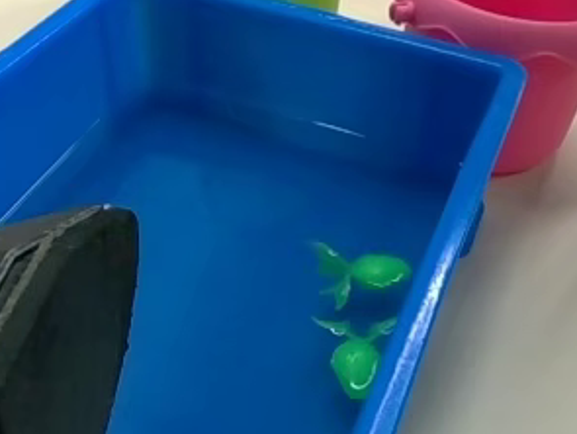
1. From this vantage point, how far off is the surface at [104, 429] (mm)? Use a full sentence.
From the lens, the surface at [104, 429] is about 86 mm away.
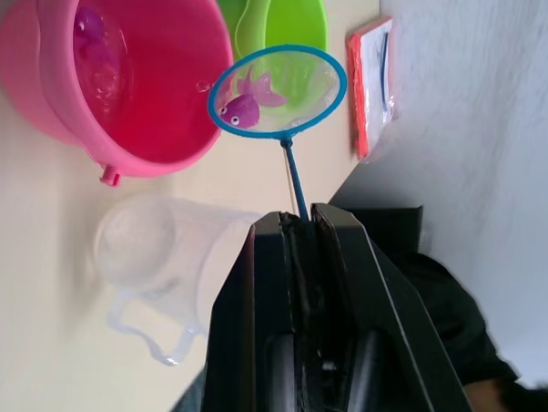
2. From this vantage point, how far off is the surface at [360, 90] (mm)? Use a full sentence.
From the lens, the surface at [360, 90] is about 616 mm away.
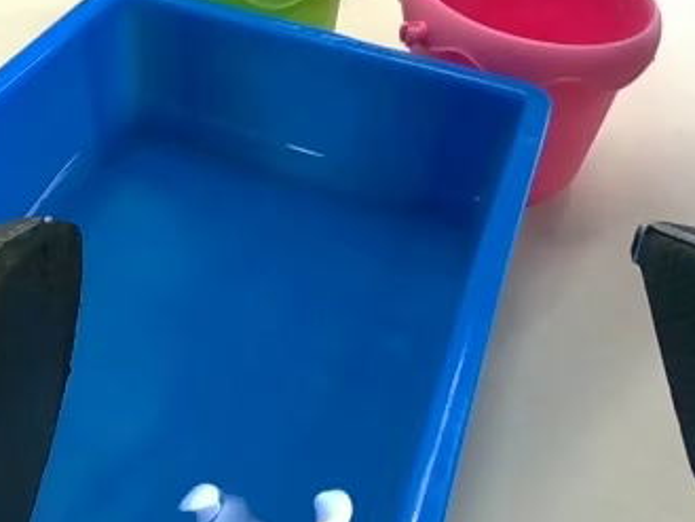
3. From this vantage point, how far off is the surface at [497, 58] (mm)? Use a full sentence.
From the lens, the surface at [497, 58] is about 313 mm away.
